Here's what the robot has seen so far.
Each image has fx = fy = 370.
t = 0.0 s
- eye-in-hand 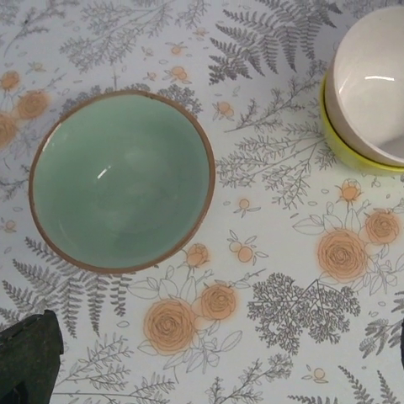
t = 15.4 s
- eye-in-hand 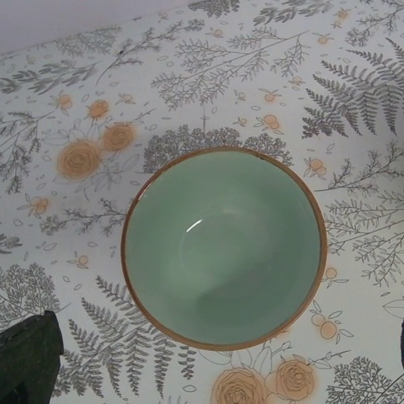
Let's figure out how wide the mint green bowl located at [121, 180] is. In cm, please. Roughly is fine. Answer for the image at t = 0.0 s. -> 12cm
